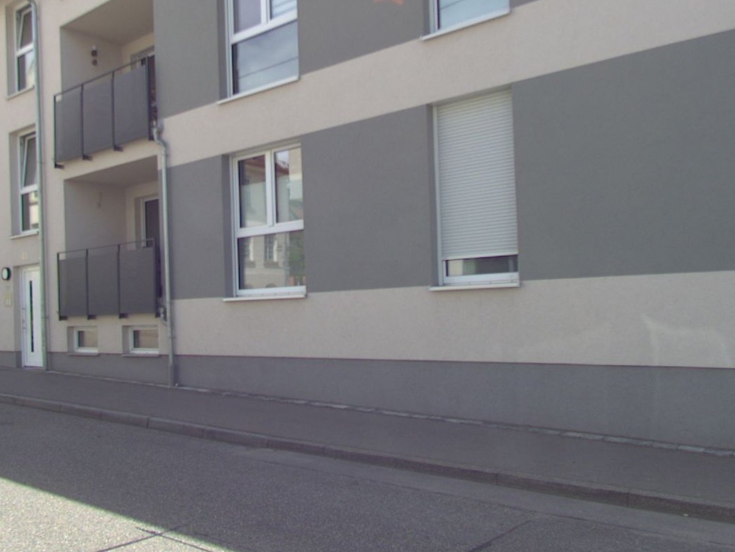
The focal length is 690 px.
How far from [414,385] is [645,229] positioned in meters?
2.96

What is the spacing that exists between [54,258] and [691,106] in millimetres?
10648

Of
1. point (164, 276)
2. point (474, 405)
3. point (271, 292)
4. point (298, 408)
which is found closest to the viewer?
point (474, 405)

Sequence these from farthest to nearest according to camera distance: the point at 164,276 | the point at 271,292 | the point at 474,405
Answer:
the point at 164,276
the point at 271,292
the point at 474,405

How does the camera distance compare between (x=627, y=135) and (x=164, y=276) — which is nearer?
(x=627, y=135)

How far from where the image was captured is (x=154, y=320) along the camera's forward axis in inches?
434

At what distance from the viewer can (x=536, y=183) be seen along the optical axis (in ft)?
25.4

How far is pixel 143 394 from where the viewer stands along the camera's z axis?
10.3 meters

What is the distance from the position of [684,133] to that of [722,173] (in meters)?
0.49

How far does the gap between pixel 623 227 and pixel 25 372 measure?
37.0 ft

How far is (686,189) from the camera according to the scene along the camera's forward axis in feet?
23.0

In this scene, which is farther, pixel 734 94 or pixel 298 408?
pixel 298 408

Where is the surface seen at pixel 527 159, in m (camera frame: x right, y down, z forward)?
(1.66, -1.20, 7.79)

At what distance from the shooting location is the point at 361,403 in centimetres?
888

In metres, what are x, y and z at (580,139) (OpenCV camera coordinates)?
(2.10, -1.34, 7.51)

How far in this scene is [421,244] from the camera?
332 inches

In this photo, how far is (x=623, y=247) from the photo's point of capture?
23.8ft

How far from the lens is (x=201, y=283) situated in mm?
10426

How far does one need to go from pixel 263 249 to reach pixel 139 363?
10.4 feet

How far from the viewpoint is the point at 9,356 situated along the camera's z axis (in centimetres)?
1359

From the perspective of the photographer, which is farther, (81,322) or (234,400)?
(81,322)

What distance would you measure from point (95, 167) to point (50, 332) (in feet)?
10.9

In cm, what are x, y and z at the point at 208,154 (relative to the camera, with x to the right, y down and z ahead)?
(-243, -181, 1036)
